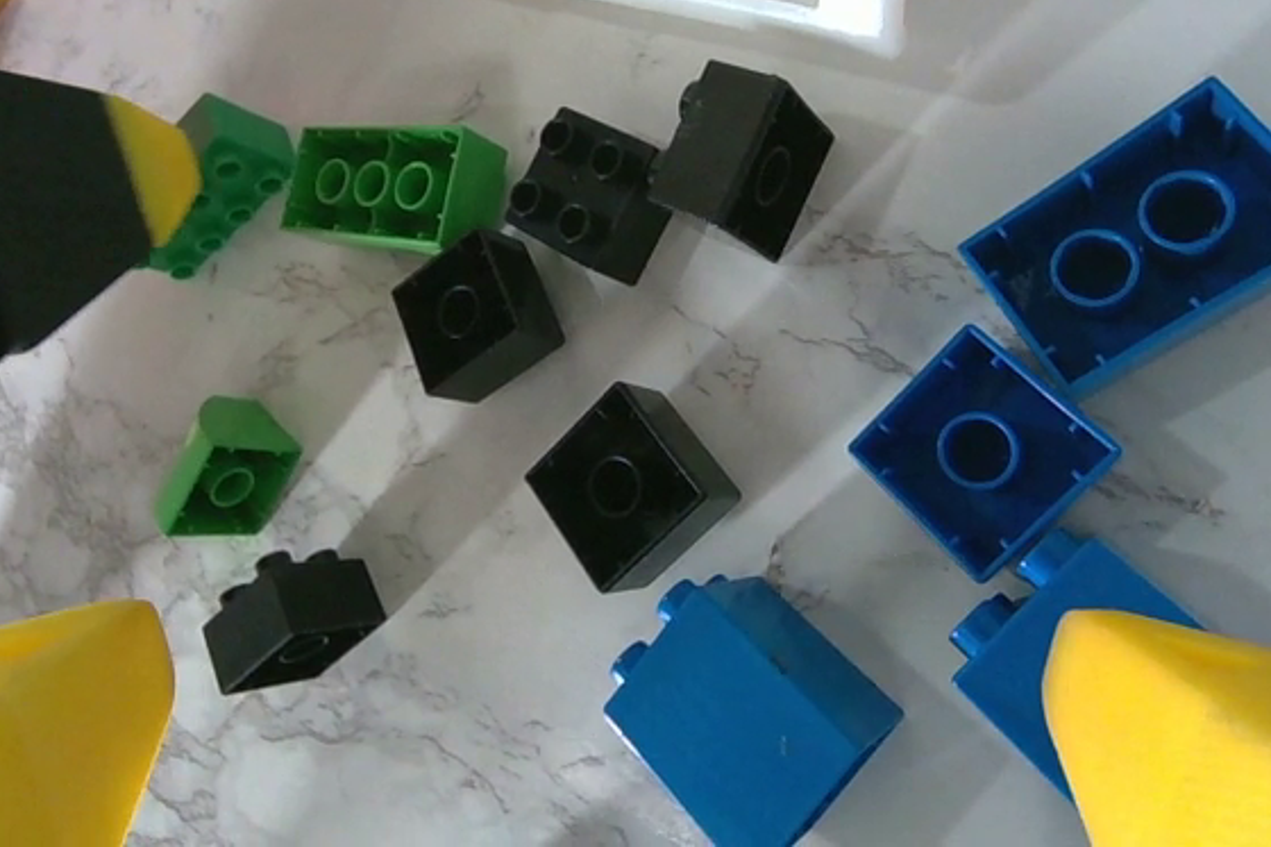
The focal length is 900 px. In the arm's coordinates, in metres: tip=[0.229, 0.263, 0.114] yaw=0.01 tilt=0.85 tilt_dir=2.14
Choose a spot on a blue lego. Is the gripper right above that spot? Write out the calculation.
Blue lego: at (743, 709)
Spot straight below the gripper: (878, 605)
Offset right in the image ≈ -0.016 m
Offset up in the image ≈ -0.016 m
Image right, in the arm's axes = (cos(yaw), sin(yaw)) = (cos(0.01), sin(0.01)) = (1.000, 0.010)
Image up, in the arm's axes = (-sin(yaw), cos(yaw)) = (-0.010, 1.000)
Move = offset right × image right + offset up × image up = -0.016 × (1.000, 0.010) + (-0.016) × (-0.010, 1.000) = (-0.016, -0.016) m
Goal = tip + move = (0.229, 0.263) + (-0.016, -0.016) = (0.213, 0.247) m
Distance to move = √((-0.016)² + (-0.016)²) = 0.023 m
Lined up (within 0.02 m)? 0.023 ≥ 0.02, so no
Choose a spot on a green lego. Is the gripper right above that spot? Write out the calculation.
Green lego: at (237, 462)
Spot straight below the gripper: (878, 605)
Offset right in the image ≈ -0.176 m
Offset up in the image ≈ 0.036 m
Image right, in the arm's axes = (cos(yaw), sin(yaw)) = (cos(0.01), sin(0.01)) = (1.000, 0.010)
Image up, in the arm's axes = (-sin(yaw), cos(yaw)) = (-0.010, 1.000)
Move = offset right × image right + offset up × image up = -0.176 × (1.000, 0.010) + 0.036 × (-0.010, 1.000) = (-0.176, 0.034) m
Goal = tip + move = (0.229, 0.263) + (-0.176, 0.034) = (0.053, 0.297) m
Distance to move = √((-0.176)² + 0.034²) = 0.179 m
Lined up (within 0.02 m)? 0.179 ≥ 0.02, so no
